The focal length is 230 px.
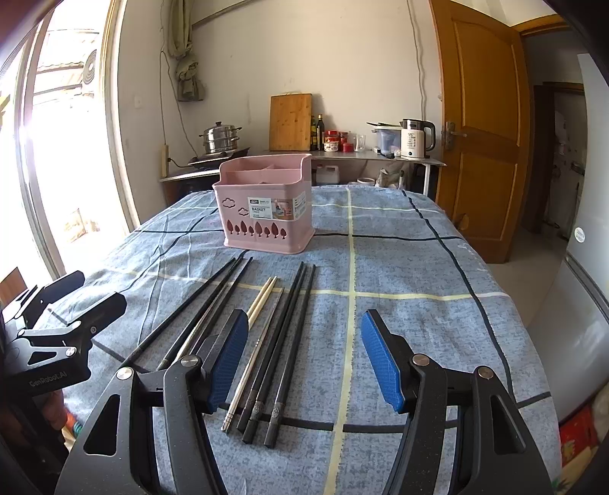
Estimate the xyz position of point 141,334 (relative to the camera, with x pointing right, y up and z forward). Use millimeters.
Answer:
(-188, -92, 213)

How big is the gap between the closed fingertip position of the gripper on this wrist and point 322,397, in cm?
8.2

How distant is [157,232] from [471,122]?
1.63 metres

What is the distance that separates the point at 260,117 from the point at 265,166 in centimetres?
144.6

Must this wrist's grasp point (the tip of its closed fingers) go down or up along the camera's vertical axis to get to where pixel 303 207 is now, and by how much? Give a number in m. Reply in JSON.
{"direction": "up", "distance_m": 0.108}

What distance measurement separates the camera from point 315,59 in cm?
122.9

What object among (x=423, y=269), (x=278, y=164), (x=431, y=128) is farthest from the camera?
(x=431, y=128)

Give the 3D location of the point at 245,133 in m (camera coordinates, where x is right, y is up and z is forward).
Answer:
(-0.442, 0.941, 1.587)

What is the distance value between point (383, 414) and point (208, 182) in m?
1.65

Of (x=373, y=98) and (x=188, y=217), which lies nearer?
(x=188, y=217)

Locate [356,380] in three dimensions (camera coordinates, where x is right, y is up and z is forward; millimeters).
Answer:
(44, -102, 170)

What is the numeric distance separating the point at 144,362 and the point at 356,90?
5.830ft

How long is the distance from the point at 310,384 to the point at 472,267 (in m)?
0.28

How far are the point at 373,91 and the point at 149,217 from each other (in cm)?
176.9

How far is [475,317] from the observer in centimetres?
20.3

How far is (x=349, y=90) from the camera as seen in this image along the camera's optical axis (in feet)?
4.33

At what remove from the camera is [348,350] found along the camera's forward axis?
0.650ft

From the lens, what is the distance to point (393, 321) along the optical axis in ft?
0.73

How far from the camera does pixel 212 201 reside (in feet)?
2.03

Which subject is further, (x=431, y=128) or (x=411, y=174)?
(x=411, y=174)

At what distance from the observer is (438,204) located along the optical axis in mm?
1295

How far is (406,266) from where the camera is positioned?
29.4cm

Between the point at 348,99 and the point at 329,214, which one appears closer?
the point at 329,214

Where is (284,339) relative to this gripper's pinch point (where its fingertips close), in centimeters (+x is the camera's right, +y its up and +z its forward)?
(-1.9, -4.4, 8.6)

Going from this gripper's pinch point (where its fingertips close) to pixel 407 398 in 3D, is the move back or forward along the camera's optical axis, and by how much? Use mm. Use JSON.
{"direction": "back", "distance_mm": 69}

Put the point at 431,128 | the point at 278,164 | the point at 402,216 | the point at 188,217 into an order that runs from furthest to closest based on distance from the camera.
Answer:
the point at 431,128, the point at 188,217, the point at 402,216, the point at 278,164

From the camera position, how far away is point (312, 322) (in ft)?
0.76
